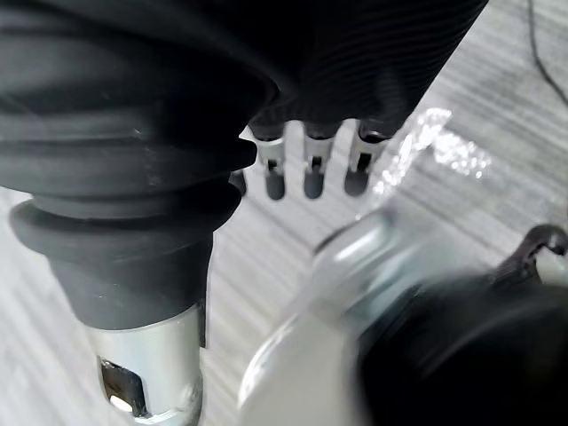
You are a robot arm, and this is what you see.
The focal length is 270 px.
The surface at [230, 249] lies at roughly 66.3 cm from the camera.
From the look of it, the surface at [493, 136] is 47.8 cm from the camera.
The scene depth at the surface at [103, 15] is 4.0 cm.
Of the surface at [262, 117] and the surface at [174, 346], the more remote from the camera is the surface at [262, 117].
The surface at [201, 270] and the surface at [333, 217] differ in depth, and the closer of them is the surface at [201, 270].
The surface at [262, 117] lies at a distance from the surface at [174, 346] of about 7.5 cm.
